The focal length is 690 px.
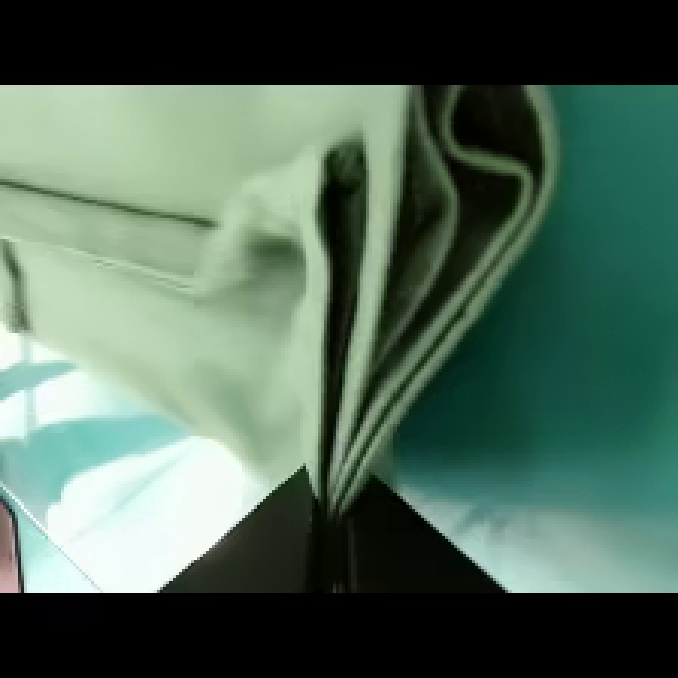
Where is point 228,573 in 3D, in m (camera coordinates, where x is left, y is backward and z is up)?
(0.010, -0.110, -0.031)

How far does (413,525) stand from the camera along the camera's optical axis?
129 mm

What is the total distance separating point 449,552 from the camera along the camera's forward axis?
11.9 cm

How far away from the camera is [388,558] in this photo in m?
0.119

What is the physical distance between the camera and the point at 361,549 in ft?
0.414

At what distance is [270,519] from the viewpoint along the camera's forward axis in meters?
0.131

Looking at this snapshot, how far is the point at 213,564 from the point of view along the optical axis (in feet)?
0.366

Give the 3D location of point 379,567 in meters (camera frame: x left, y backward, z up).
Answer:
(-0.015, -0.118, -0.033)

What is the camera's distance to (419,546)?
0.121 m

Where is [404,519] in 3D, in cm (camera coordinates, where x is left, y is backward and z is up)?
(-2.1, -13.2, -2.7)

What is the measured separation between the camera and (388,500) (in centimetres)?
14.2

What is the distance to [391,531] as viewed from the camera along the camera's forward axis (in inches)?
5.01
